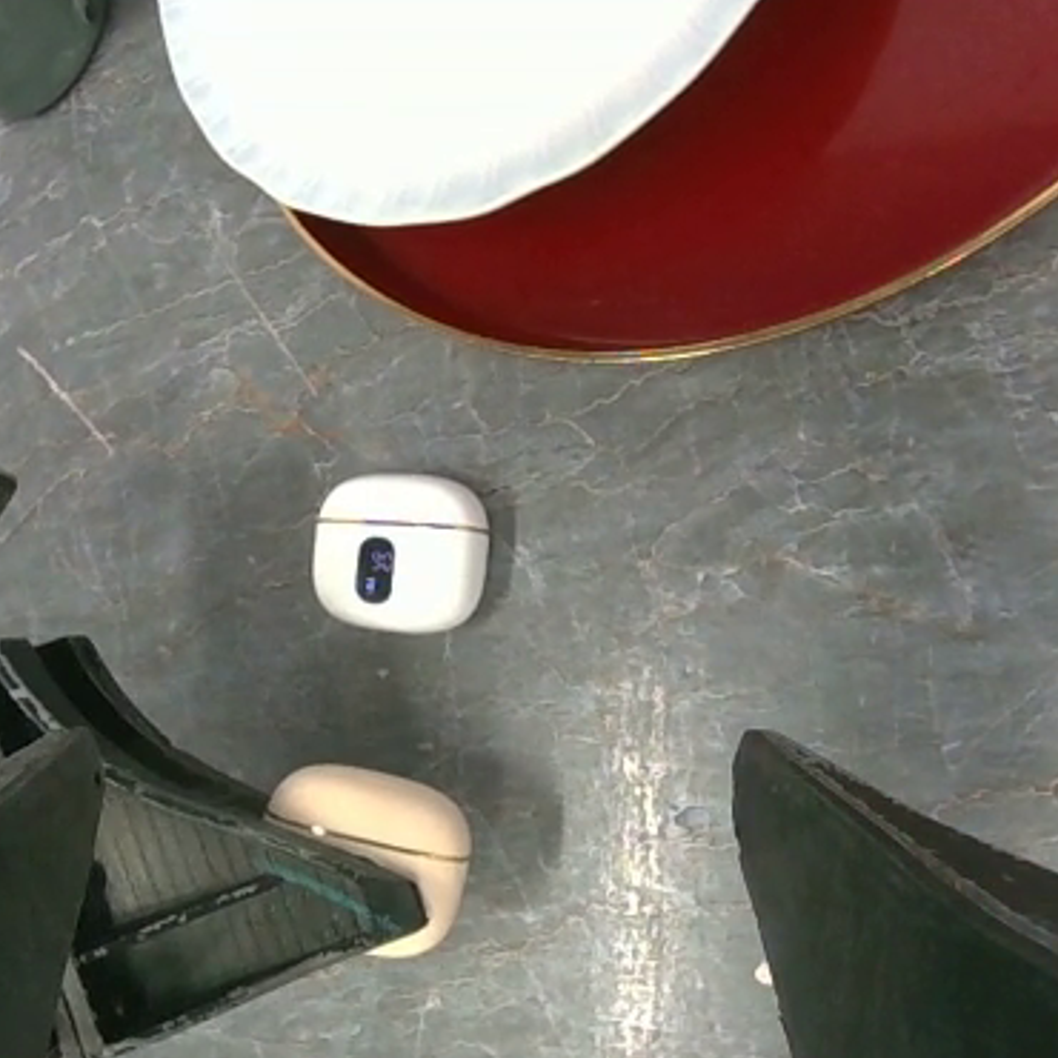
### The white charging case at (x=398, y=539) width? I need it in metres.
0.051 m

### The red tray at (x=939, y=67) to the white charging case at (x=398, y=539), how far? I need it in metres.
0.178 m

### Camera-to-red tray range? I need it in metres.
0.268 m

